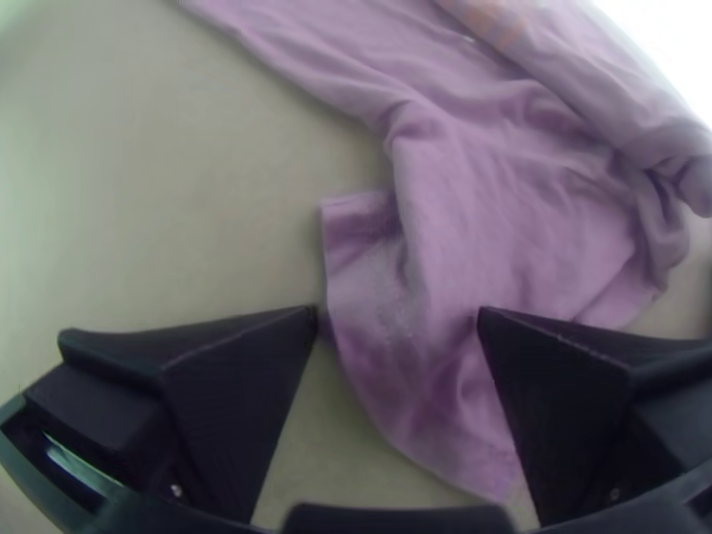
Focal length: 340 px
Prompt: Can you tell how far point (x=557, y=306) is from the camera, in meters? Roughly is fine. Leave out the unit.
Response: 0.11

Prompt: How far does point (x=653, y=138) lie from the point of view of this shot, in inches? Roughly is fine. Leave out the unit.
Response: 5

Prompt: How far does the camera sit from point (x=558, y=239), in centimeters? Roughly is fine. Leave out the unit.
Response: 12

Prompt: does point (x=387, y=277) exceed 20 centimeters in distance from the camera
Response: No

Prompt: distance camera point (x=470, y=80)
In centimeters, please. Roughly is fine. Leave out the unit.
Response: 14

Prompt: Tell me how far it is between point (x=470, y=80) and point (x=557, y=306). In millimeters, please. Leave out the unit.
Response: 111

